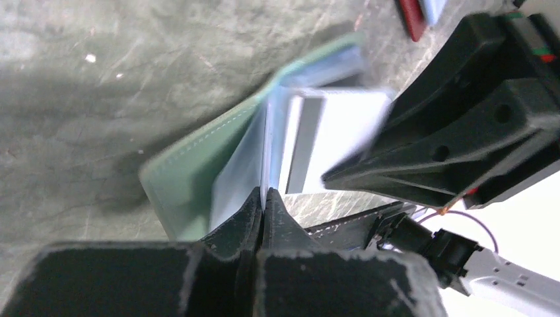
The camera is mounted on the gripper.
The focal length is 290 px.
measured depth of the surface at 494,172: 5.6 inches
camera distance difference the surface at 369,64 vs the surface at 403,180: 2.2 inches
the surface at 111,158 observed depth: 4.9 inches
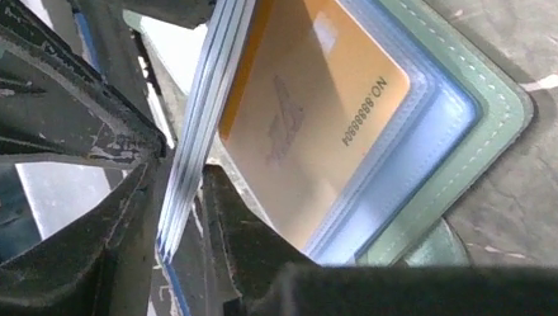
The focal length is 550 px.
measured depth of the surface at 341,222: 6.9 inches
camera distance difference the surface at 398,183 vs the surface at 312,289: 4.6 inches
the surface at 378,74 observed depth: 5.5 inches
